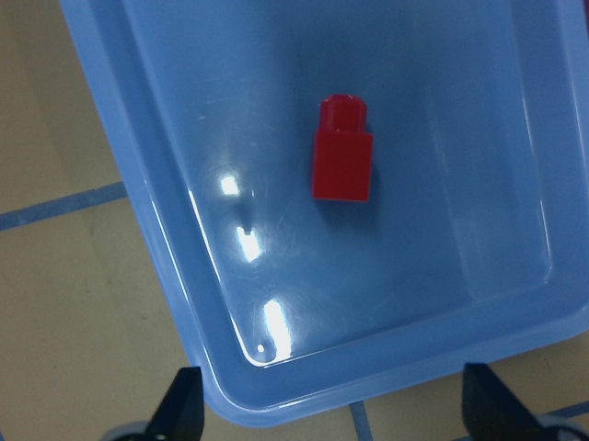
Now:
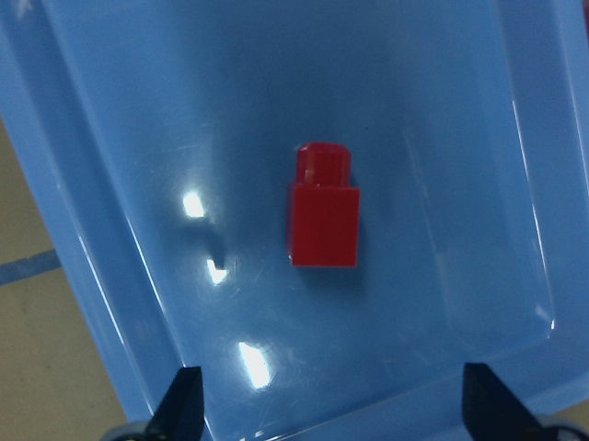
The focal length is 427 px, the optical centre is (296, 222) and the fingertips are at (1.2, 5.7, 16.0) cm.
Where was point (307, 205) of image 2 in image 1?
[327, 146]
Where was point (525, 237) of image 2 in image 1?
[528, 191]
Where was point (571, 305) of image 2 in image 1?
[566, 254]
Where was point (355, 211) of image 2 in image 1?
[369, 153]
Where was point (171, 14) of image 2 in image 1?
out of view
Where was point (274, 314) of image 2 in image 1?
[299, 248]
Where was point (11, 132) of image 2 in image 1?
[91, 82]
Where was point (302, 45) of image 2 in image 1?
[329, 12]
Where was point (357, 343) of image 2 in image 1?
[371, 275]
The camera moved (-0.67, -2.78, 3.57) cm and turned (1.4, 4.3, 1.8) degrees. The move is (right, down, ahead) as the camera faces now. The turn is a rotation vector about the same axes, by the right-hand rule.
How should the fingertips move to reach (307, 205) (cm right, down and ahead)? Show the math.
Match in image 1: (327, 146)
Lens distortion: small
Corrected for the turn = (327, 146) rotated by (-1.4, -4.3, -1.8) degrees = (293, 156)
Parallax in y = 156 - 205 = -49 px
Pixels from centre = 156 - 222 = -66 px
Depth = (focal length * move down - pixels from centre * move ahead) / parallax = (427 * (-2.78) - (-66) * 3.57) / (-49) = (-1187.06 - (-235.62)) / (-49) = -951.44 / (-49) = 19.4 cm
Right of the camera = (x - centre x) * depth / focal length = (307 - 296) * 19.4 / 427 = 0.5 cm
Down from the camera = (y - centre y) * depth / focal length = (205 - 222) * 19.4 / 427 = -0.8 cm
From the fingertips = (right, down, depth) - fingertips = (0.5, -0.8, 19.4) - (1.2, 5.7, 16.0) = (-0.7, -6.5, 3.4) cm
Between the fingers? no
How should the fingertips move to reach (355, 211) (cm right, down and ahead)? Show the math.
Match in image 1: (369, 153)
Lens distortion: small
Corrected for the turn = (369, 153) rotated by (-1.4, -4.3, -1.8) degrees = (334, 163)
Parallax in y = 163 - 211 = -48 px
Pixels from centre = 163 - 222 = -59 px
Depth = (focal length * move down - pixels from centre * move ahead) / parallax = (427 * (-2.78) - (-59) * 3.57) / (-48) = (-1187.06 - (-210.63)) / (-48) = -976.43 / (-48) = 20.3 cm
Right of the camera = (x - centre x) * depth / focal length = (355 - 296) * 20.3 / 427 = 2.8 cm
Down from the camera = (y - centre y) * depth / focal length = (211 - 222) * 20.3 / 427 = -0.5 cm
From the fingertips = (right, down, depth) - fingertips = (2.8, -0.5, 20.3) - (1.2, 5.7, 16.0) = (1.6, -6.2, 4.3) cm
Between the fingers? no
